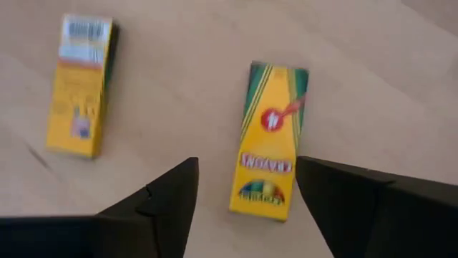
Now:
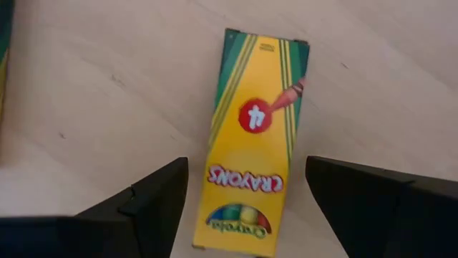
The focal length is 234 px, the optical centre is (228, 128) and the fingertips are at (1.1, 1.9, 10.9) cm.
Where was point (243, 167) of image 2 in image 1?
[264, 154]
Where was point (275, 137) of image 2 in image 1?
[286, 134]
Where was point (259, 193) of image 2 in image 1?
[275, 173]
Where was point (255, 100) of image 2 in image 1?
[271, 109]
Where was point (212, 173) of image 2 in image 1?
[243, 158]
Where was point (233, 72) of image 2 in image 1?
[256, 91]
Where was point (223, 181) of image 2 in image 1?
[250, 164]
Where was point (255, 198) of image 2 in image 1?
[273, 176]
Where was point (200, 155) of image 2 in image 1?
[235, 146]
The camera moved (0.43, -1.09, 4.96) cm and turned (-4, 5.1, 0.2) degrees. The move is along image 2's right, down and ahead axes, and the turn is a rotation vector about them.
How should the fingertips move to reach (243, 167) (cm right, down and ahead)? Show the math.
Match in image 1: (264, 154)
Lens distortion: small
With the camera's turn undone = (264, 154) rotated by (4, -5.1, -0.2) degrees = (243, 137)
Parallax in y = 137 − 167 = -30 px
Pixels from centre = 137 − 128 = 9 px
Depth = (focal length × move down − pixels from centre × move ahead) / parallax = (234 × (-1.09) − 9 × 4.96) / (-30) = (-255.06 − 44.64) / (-30) = -299.7 / (-30) = 10.0 cm
Right of the camera = (x − centre x) × depth / focal length = (243 − 228) × 10.0 / 234 = 0.6 cm
Down from the camera = (y − centre y) × depth / focal length = (167 − 128) × 10.0 / 234 = 1.7 cm
Offset = (right, down, depth) − fingertips = (0.6, 1.7, 10.0) − (1.1, 1.9, 10.9) = (-0.5, -0.2, -0.9) cm
Between the fingers? yes
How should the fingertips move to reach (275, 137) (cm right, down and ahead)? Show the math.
Match in image 1: (286, 134)
Lens distortion: small, but the parallax is too slight for a reliable depth
Estimated depth ≈ 9.9 cm
Right of the camera = (x − centre x) × depth / focal length = (275 − 228) × 9.9 / 234 = 2.0 cm
Down from the camera = (y − centre y) × depth / focal length = (137 − 128) × 9.9 / 234 = 0.4 cm
Offset = (right, down, depth) − fingertips = (2.0, 0.4, 9.9) − (1.1, 1.9, 10.9) = (0.9, -1.5, -1.0) cm
Between the fingers? maybe
